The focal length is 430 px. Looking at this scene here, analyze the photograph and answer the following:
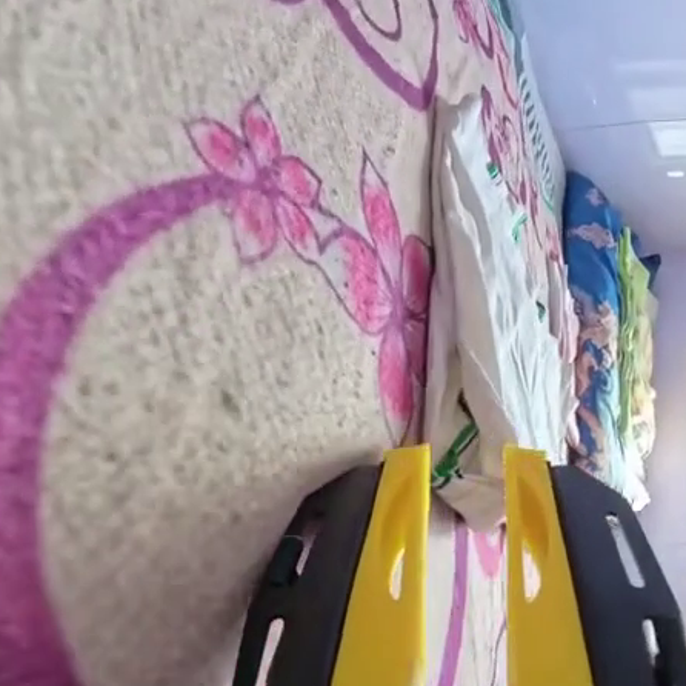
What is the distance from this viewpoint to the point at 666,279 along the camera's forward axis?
2080mm

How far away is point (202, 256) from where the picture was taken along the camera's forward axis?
14.3 centimetres

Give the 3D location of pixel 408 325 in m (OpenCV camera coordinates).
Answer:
(0.043, -0.012, 0.289)

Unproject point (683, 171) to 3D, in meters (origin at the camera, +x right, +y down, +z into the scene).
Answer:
(1.605, -0.995, 1.694)

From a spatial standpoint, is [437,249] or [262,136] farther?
[437,249]

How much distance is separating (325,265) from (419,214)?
0.157m

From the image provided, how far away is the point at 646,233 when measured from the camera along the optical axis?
6.926 feet

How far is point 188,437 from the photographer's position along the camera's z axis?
12.4cm

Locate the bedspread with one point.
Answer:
(39,314)

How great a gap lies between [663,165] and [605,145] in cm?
33.7

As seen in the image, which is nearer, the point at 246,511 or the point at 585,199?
the point at 246,511

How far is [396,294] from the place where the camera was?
0.901ft

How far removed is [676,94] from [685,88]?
0.052 metres

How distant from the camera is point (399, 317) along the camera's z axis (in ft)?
0.909

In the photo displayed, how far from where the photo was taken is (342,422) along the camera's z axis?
0.198 meters

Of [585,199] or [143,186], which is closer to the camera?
[143,186]

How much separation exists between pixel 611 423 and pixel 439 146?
124.2 cm

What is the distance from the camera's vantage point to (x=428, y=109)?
385mm
